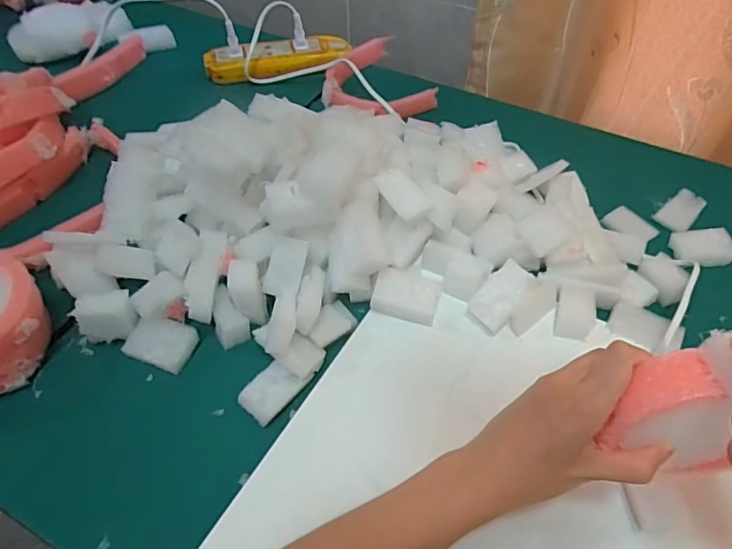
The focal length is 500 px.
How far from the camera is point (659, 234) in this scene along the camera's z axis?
0.460 m

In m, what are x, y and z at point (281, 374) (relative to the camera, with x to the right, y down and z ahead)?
(-0.061, 0.072, 0.369)

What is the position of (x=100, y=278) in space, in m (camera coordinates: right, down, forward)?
(-0.210, 0.003, 0.408)

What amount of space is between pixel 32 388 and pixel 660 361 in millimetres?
420

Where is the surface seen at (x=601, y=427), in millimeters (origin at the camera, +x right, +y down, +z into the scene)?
(125, 81, 265)

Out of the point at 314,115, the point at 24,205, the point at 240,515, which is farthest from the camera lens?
the point at 24,205

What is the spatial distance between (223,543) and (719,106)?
591 millimetres

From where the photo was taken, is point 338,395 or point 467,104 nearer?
point 338,395

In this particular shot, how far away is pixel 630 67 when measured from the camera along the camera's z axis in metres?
0.512

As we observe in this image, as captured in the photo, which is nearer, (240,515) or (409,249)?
(240,515)

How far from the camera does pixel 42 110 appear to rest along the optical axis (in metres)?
0.501

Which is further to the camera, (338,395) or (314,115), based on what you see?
(314,115)

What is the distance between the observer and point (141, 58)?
25.56 inches

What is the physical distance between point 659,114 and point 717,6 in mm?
122

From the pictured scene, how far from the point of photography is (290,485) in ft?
1.080

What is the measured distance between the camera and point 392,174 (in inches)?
16.60

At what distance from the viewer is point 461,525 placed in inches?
10.57

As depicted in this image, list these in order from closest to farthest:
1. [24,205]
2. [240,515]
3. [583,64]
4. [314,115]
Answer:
1. [240,515]
2. [314,115]
3. [24,205]
4. [583,64]

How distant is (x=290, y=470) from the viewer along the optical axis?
0.335 m

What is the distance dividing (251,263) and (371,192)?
110 millimetres

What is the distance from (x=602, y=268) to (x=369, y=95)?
1.089ft

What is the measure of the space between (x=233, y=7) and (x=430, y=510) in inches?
34.74

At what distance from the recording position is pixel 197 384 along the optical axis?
38.5 cm
